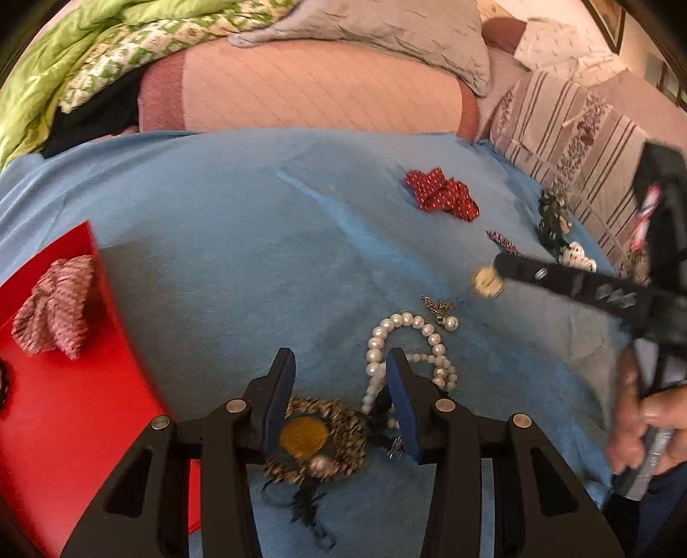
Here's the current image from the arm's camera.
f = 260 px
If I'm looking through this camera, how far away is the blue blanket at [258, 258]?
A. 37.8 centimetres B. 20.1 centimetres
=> B.
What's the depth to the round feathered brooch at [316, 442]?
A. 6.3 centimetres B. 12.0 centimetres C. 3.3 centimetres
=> B.
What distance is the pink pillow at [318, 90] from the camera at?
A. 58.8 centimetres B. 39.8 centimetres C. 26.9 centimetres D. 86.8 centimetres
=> B.
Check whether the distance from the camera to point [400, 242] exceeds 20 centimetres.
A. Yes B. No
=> A.
